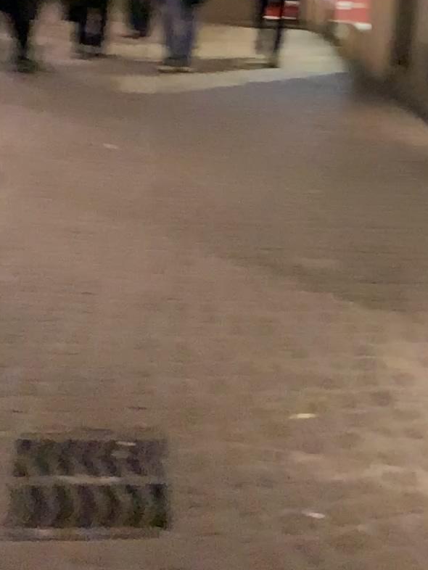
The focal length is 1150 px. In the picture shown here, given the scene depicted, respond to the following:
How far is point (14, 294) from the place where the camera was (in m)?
4.05

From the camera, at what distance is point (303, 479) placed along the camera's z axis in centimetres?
287

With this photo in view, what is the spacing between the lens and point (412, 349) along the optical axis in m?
3.67

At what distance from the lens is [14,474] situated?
2879 mm

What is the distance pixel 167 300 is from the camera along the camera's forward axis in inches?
161

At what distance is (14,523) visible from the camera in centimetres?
267

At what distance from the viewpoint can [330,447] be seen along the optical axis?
303 centimetres
